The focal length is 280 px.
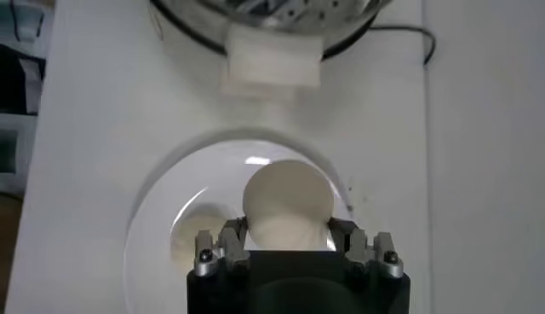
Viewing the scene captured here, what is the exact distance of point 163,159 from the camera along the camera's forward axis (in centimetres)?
38.8

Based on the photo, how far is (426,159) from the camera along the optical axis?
0.481m

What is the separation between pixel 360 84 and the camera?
47.1 cm

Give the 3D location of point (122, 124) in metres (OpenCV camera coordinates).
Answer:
(-0.212, -0.047, 0.382)

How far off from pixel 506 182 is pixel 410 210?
0.453ft

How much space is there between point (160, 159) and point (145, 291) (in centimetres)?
17.1

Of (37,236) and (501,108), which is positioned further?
(501,108)

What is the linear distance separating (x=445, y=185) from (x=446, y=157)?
4.9 cm

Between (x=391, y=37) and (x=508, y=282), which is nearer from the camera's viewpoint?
(x=508, y=282)

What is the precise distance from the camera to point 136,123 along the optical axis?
38.7cm

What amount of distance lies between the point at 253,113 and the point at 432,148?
0.319 m

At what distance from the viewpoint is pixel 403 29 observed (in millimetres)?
504

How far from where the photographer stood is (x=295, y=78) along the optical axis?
244mm

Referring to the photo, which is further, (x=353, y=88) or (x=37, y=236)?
(x=353, y=88)

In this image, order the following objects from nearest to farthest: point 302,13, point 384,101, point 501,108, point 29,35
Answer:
point 302,13 → point 501,108 → point 384,101 → point 29,35

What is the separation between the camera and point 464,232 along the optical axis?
1.388 ft

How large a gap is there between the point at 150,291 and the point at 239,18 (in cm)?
34.1

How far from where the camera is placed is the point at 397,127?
477mm

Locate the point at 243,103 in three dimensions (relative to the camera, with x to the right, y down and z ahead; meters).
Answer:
(-0.048, -0.082, 0.422)

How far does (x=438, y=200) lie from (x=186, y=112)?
43.6 centimetres

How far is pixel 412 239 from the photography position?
46.0 cm

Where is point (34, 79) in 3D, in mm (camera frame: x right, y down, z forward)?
(-683, -221, 782)

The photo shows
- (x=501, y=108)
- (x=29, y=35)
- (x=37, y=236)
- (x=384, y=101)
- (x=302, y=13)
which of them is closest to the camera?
(x=302, y=13)
